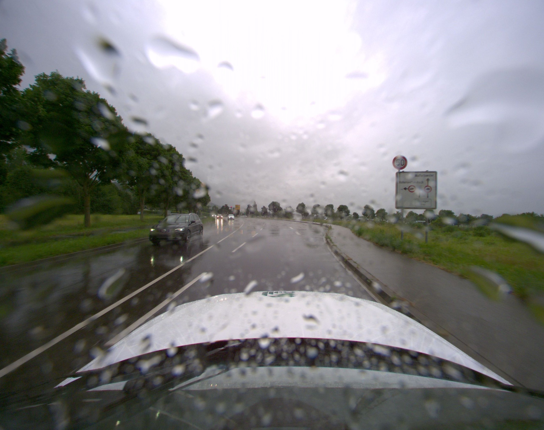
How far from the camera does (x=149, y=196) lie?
32.0m

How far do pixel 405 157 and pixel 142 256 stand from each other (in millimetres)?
29874

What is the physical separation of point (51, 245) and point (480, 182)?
53.5 feet

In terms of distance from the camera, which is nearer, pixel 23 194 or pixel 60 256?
pixel 60 256

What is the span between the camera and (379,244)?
8.76 metres

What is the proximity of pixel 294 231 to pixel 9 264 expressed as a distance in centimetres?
1599

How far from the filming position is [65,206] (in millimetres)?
50173

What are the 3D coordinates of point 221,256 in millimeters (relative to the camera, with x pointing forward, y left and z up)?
(7325, 1954, -1519)

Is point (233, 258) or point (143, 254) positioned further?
point (143, 254)

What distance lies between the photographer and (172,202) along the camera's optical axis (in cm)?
3871

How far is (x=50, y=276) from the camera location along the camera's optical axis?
6.88 m

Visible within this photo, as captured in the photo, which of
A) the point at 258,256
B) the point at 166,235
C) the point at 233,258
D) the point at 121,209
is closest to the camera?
the point at 233,258

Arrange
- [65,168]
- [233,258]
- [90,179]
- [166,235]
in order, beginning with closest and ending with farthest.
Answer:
[233,258]
[166,235]
[65,168]
[90,179]

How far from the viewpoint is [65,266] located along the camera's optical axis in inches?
295

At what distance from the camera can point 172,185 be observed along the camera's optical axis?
32151 mm

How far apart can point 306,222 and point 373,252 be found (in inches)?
1459

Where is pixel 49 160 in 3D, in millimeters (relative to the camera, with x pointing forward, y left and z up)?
(16219, 18071, 4148)

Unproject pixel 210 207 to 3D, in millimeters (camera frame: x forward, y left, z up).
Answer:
(60507, 19485, 1769)

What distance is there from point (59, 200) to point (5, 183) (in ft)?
172

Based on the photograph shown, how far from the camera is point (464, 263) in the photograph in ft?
16.8

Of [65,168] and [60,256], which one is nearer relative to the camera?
[60,256]

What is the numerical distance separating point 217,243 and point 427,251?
30.2 ft

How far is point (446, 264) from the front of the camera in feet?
17.1
